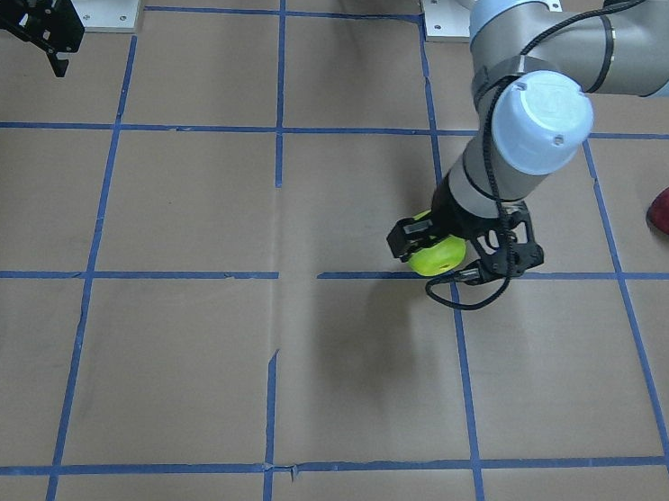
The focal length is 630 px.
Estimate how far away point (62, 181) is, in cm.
90.9
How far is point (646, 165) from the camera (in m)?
0.976
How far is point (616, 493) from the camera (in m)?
0.740
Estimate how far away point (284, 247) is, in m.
0.876
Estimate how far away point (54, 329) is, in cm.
80.3
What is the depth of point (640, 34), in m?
0.571
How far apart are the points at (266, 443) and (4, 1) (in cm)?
55.0
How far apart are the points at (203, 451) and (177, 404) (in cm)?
6.4
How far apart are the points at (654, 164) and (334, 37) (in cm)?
55.3
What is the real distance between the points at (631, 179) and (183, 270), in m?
0.679
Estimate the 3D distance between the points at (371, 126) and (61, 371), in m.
0.554
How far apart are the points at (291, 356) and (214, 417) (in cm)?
11.7
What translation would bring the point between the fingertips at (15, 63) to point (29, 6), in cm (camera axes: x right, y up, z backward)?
5.2, 3.3, 8.2
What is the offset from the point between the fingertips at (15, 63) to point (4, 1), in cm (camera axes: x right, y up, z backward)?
3.6, 3.5, 9.0
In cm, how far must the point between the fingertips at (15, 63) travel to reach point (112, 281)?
33.2
